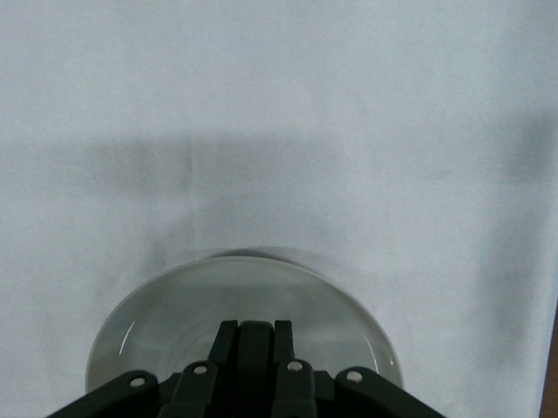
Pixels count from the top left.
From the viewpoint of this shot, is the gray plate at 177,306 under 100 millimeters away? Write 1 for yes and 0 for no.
0

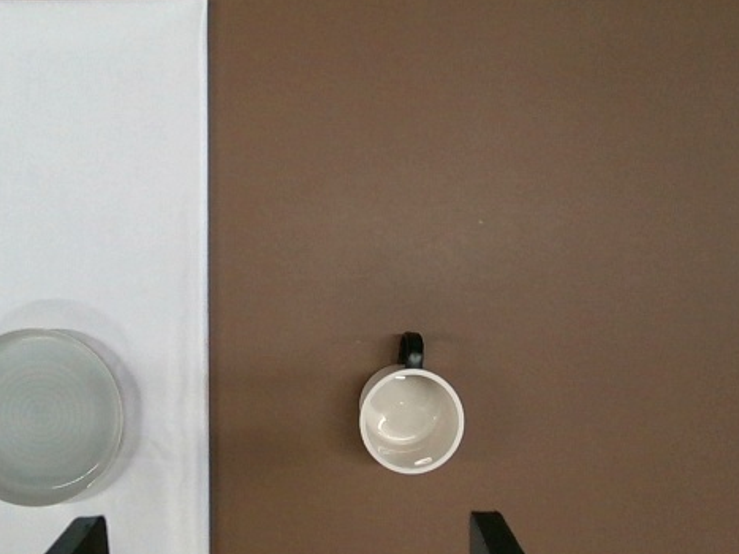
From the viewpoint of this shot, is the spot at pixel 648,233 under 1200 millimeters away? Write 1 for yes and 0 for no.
1

